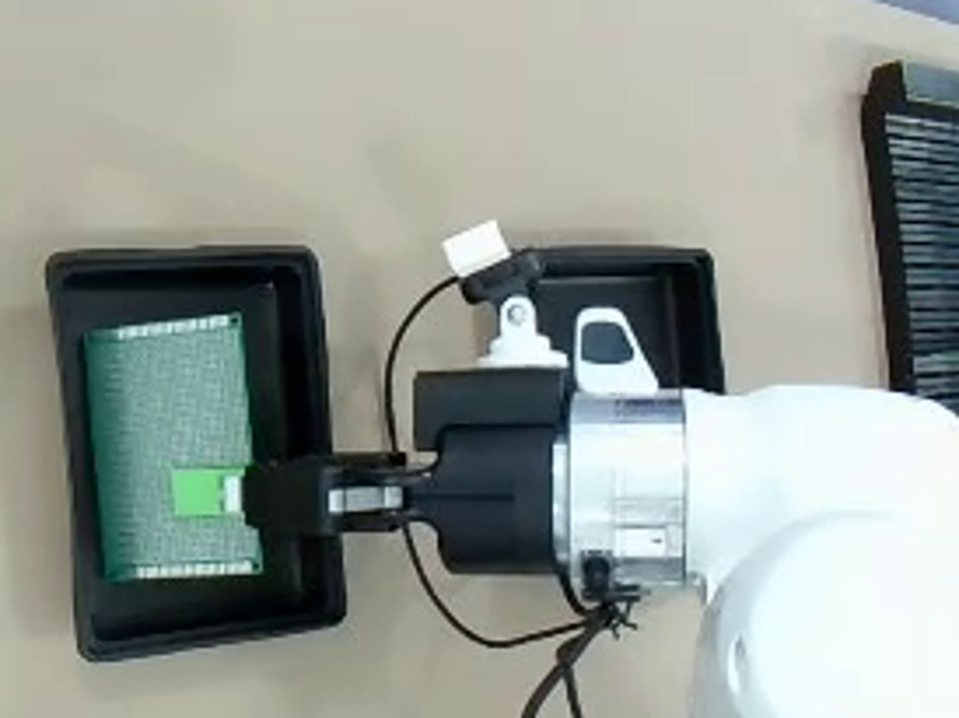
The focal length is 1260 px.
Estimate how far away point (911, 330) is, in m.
0.816
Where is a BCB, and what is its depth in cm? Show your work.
Position in the image: (166, 439)
Edges: (162, 325), (181, 576)
Size in pixels = sqrt((181 - 162)**2 + (576 - 325)**2) = 252 px
Real size ~ 12.5 cm
Distance = focal length * real size / size in pixels = 1260 * 12.5 / 252 = 62.5 cm
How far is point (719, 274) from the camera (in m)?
0.763
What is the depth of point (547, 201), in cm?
70.6
